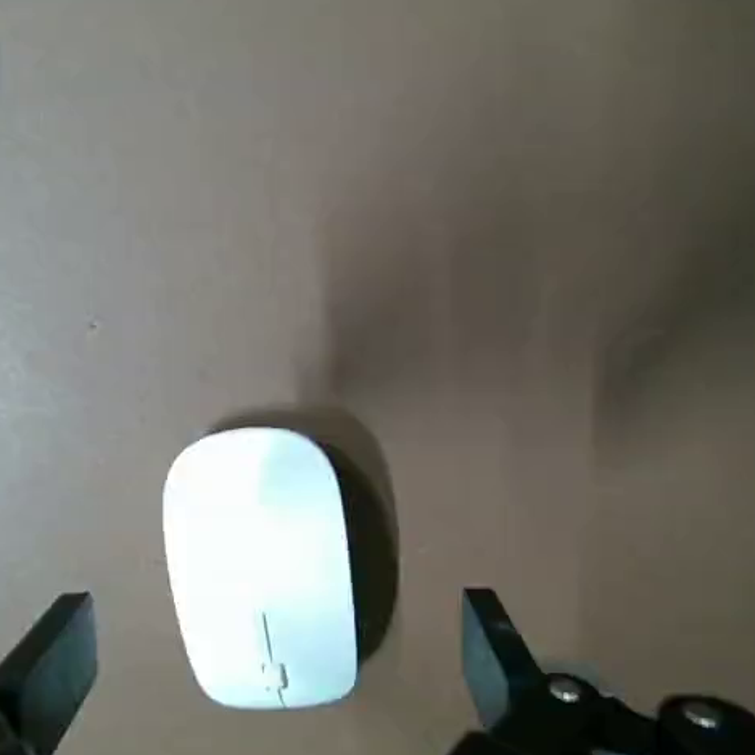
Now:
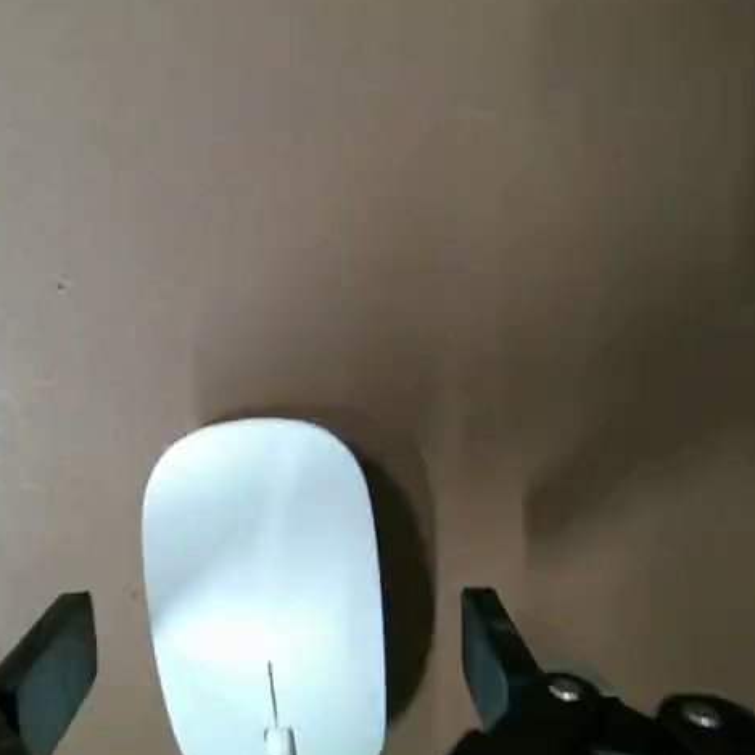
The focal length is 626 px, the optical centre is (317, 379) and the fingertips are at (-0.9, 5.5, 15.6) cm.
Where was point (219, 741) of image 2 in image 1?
[226, 673]
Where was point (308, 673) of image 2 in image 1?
[295, 625]
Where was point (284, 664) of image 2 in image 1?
[276, 616]
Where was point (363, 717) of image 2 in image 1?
[338, 659]
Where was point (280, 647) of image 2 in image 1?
[272, 604]
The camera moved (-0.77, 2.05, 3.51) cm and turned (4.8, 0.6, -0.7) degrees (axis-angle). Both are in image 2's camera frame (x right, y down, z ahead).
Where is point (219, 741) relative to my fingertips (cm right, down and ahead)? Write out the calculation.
Same point in image 1: (226, 673)
Lens distortion: small
Corrected for the turn = (226, 673) rotated by (-4.8, -0.6, 0.7) degrees = (211, 739)
Shift in x = 211 − 219 = -8 px, too small to triangulate
Depth by eye ≈ 16.4 cm
Right of the camera = (x − centre x) × depth / focal length = (219 − 317) × 16.4 / 626 = -2.6 cm
Down from the camera = (y − centre y) × depth / focal length = (741 − 379) × 16.4 / 626 = 9.5 cm
Offset = (right, down, depth) − fingertips = (-2.6, 9.5, 16.4) − (-0.9, 5.5, 15.6) = (-1.7, 4.0, 0.8) cm
If I closed now, would that point be between the fingertips? no
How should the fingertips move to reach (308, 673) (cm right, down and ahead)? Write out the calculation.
Same point in image 1: (295, 625)
Lens distortion: small
Corrected for the turn = (295, 625) rotated by (-4.8, -0.6, 0.7) degrees = (284, 688)
Shift in x = 284 − 308 = -24 px
Pixels from centre = 284 − 317 = -33 px
Depth = (focal length × move right − pixels from centre × move ahead) / shift = (626 × (-0.77) − (-33) × 3.51) / (-24) = (-482.02 − (-115.83)) / (-24) = -366.19 / (-24) = 15.3 cm
Right of the camera = (x − centre x) × depth / focal length = (308 − 317) × 15.3 / 626 = -0.2 cm
Down from the camera = (y − centre y) × depth / focal length = (673 − 379) × 15.3 / 626 = 7.2 cm
Offset = (right, down, depth) − fingertips = (-0.2, 7.2, 15.3) − (-0.9, 5.5, 15.6) = (0.7, 1.7, -0.3) cm
If I closed now, would that point be between the fingertips? maybe
